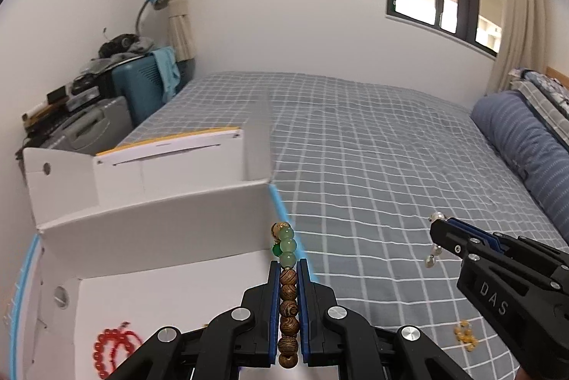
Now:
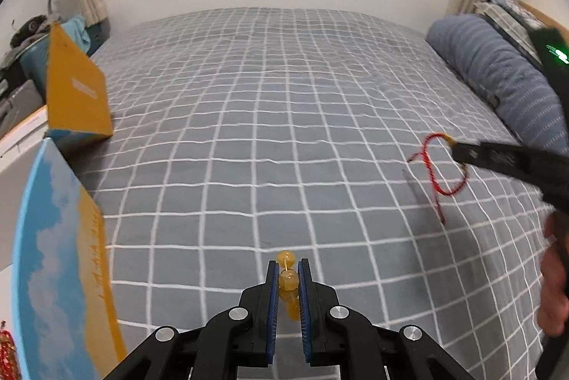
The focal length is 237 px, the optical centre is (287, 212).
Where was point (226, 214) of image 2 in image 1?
[370, 257]
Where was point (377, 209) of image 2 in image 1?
[449, 260]
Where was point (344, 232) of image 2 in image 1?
[434, 272]
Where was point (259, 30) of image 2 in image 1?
[342, 104]
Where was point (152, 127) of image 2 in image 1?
[290, 184]
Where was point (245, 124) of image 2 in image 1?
[364, 197]
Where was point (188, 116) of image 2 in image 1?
[319, 183]
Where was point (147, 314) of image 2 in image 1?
hidden
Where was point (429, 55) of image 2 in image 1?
[474, 133]
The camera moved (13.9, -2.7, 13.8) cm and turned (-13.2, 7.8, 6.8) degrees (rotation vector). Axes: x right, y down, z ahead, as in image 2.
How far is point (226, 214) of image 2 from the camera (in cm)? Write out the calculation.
In image 1: (370, 257)
Lens distortion: too large to triangulate
Estimated depth ≈ 22.0 cm
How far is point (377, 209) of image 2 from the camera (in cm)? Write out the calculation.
In image 1: (449, 260)
Lens distortion: too large to triangulate
Estimated depth ≈ 23.2 cm
